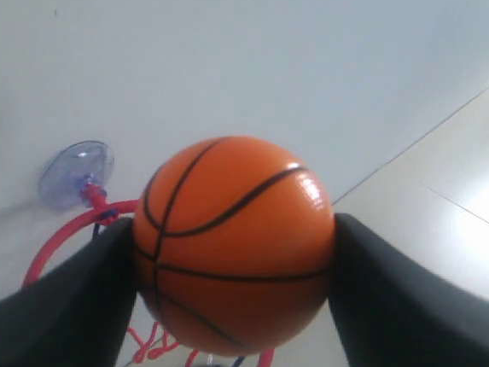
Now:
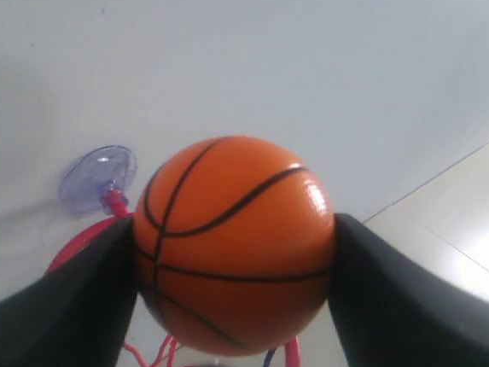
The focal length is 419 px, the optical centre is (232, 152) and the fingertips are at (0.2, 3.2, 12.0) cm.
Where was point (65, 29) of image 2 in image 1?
[20, 35]
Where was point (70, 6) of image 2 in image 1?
[22, 13]
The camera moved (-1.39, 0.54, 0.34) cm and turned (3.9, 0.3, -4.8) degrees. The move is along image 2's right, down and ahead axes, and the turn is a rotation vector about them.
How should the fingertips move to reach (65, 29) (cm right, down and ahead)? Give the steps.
Same point in image 1: (20, 35)
Lens distortion: small
With the camera's turn undone = (20, 35) rotated by (-3.9, -0.3, 4.8) degrees = (30, 48)
Shift in x = 30 − 65 = -35 px
Pixels from centre = 30 − 232 = -202 px
Depth = (focal length × move right − pixels from centre × move ahead) ÷ shift = (419 × (-1.39) − (-202) × 0.34) ÷ (-35) = (-582.41 − (-68.68)) ÷ (-35) = -513.73 ÷ (-35) = 14.7 cm
Right of the camera = (x − centre x) × depth ÷ focal length = (65 − 232) × 14.7 ÷ 419 = -5.9 cm
Down from the camera = (y − centre y) × depth ÷ focal length = (29 − 152) × 14.7 ÷ 419 = -4.3 cm
Offset = (right, down, depth) − fingertips = (-5.9, -4.3, 14.7) − (0.2, 3.2, 12.0) = (-6.1, -7.5, 2.7) cm
If I closed now, would that point be between the fingertips? no
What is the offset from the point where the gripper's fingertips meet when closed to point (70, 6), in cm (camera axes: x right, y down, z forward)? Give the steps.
Same point in image 1: (22, 13)
Lens distortion: small
With the camera's turn undone = (22, 13) rotated by (-3.9, -0.3, 4.8) degrees = (35, 27)
Shift in x = 35 − 70 = -35 px
Pixels from centre = 35 − 232 = -197 px
Depth = (focal length × move right − pixels from centre × move ahead) ÷ shift = (419 × (-1.39) − (-197) × 0.34) ÷ (-35) = (-582.41 − (-66.98)) ÷ (-35) = -515.43 ÷ (-35) = 14.7 cm
Right of the camera = (x − centre x) × depth ÷ focal length = (70 − 232) × 14.7 ÷ 419 = -5.7 cm
Down from the camera = (y − centre y) × depth ÷ focal length = (6 − 152) × 14.7 ÷ 419 = -5.1 cm
Offset = (right, down, depth) − fingertips = (-5.7, -5.1, 14.7) − (0.2, 3.2, 12.0) = (-5.9, -8.3, 2.7) cm
If I closed now, would that point be between the fingertips? no
